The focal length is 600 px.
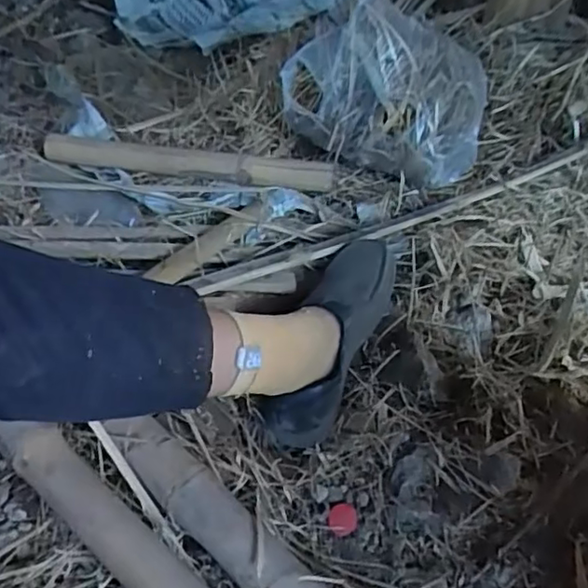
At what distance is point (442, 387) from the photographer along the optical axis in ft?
2.272

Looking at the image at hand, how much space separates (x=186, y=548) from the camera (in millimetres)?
564

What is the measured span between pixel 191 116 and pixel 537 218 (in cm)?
56.6

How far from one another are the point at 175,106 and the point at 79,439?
61.1cm

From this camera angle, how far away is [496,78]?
39.14 inches

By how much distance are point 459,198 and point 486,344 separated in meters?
0.215

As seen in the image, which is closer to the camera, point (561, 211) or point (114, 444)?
point (114, 444)

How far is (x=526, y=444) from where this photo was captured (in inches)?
26.08

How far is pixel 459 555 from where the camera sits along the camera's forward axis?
1.964ft

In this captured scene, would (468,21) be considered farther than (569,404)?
Yes

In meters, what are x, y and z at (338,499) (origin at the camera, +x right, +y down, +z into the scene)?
(0.047, 0.217, 0.637)

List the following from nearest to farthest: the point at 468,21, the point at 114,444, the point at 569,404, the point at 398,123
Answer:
the point at 114,444
the point at 569,404
the point at 398,123
the point at 468,21

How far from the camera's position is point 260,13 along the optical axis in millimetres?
1197

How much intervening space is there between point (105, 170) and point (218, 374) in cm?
48.3

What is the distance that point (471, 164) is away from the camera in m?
0.886

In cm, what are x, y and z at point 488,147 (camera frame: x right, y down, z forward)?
(30.7, -23.1, 93.8)

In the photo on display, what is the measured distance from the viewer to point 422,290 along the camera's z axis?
2.582ft

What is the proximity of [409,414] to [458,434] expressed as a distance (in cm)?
5.6

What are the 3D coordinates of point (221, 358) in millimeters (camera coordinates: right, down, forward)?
(-68, 60, 564)

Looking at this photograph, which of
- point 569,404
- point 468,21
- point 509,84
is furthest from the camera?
point 468,21

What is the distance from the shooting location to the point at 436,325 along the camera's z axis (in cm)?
76.1

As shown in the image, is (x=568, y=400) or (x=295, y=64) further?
(x=295, y=64)

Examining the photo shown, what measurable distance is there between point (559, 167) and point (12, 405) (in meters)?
0.806
